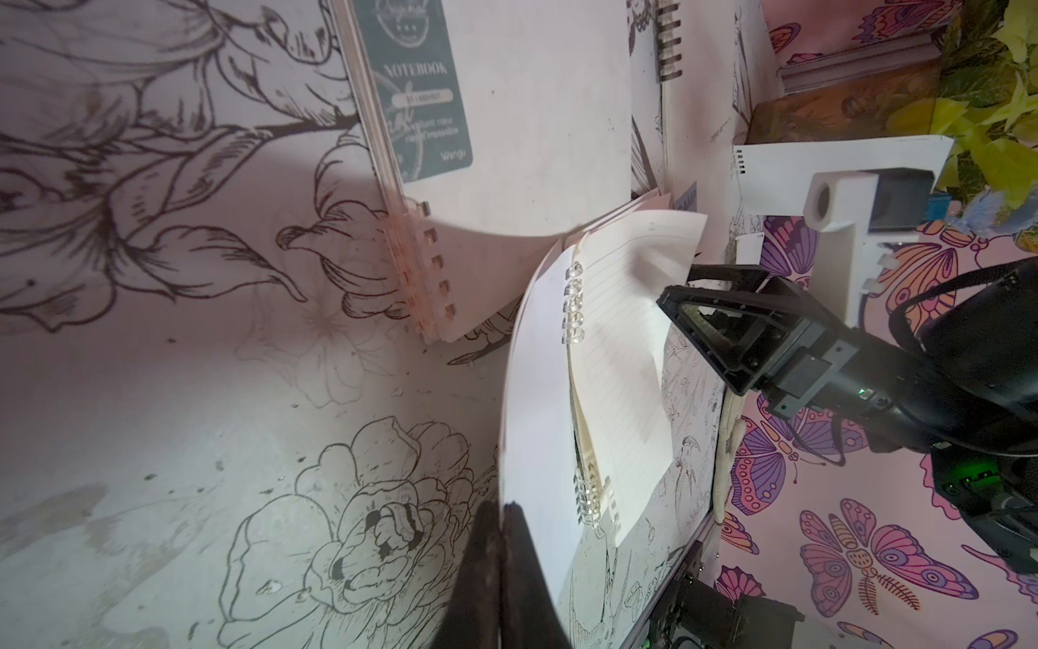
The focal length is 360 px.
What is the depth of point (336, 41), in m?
0.113
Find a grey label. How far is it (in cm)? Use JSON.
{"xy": [401, 25], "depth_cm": 11.9}
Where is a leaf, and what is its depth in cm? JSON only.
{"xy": [203, 262], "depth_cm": 9.7}
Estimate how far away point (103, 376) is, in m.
0.086
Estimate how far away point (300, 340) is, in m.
0.117
